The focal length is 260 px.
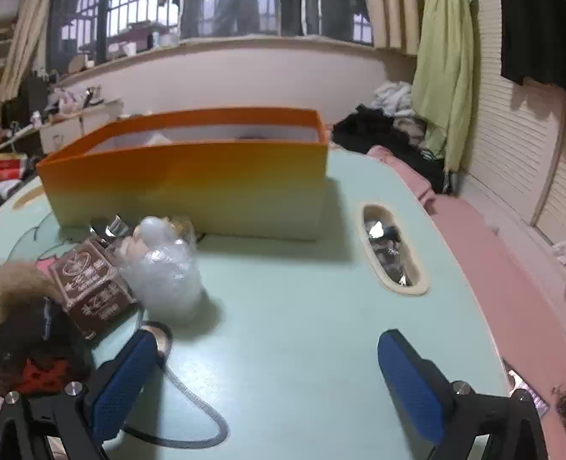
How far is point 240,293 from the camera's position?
0.14m

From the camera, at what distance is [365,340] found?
0.12m

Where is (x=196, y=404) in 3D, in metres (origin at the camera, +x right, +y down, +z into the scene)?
(-0.035, 0.071, 0.087)

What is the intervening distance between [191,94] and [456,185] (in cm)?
148.0

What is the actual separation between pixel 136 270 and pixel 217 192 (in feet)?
0.23

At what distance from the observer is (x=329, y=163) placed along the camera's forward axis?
0.987ft

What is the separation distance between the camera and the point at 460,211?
32.43 inches

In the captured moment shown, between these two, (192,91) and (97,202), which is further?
(192,91)

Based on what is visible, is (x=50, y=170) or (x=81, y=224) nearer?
(x=50, y=170)

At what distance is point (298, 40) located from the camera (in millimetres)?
1175

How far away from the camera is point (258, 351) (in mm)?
112

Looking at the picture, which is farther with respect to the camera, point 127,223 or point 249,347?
point 127,223

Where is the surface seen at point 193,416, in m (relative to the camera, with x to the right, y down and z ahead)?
(-0.036, 0.074, 0.081)

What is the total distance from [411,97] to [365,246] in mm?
1224

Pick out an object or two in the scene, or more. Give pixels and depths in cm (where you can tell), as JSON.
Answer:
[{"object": "brown card box", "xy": [91, 286], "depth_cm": 10.8}, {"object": "orange box", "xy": [192, 179], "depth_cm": 14.9}, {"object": "mint-green table", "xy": [310, 307], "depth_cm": 13.5}, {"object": "tan fluffy ball", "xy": [19, 286]}]

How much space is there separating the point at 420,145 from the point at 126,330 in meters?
1.35

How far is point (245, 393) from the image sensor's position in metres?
0.09

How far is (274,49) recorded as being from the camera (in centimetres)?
120.9
